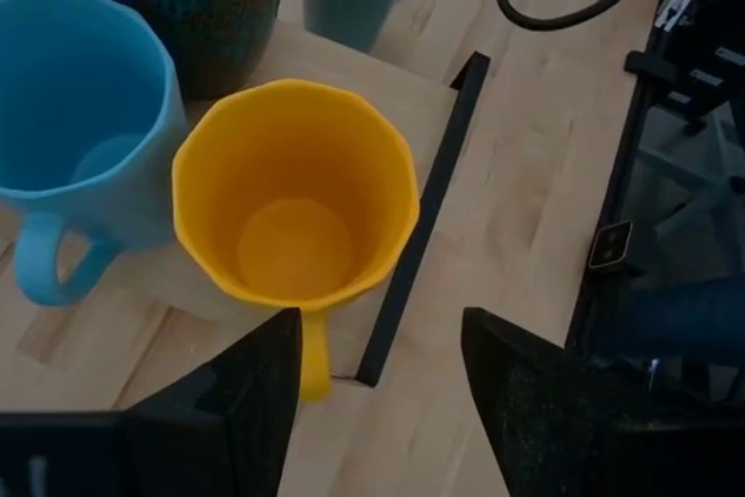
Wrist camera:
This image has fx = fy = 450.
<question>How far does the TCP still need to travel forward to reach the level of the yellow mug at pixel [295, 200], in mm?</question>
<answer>roughly 136 millimetres</answer>
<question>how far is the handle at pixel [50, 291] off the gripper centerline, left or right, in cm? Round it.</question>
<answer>left by 12 centimetres</answer>
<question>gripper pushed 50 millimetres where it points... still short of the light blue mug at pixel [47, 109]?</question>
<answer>yes</answer>
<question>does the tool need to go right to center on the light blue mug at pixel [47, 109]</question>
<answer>no</answer>
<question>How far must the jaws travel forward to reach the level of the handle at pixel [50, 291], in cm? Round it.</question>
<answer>roughly 5 centimetres</answer>
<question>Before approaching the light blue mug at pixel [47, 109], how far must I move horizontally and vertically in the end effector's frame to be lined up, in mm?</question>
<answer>left by 144 millimetres / up by 48 millimetres</answer>
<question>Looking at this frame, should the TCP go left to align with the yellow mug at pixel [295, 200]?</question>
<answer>yes</answer>
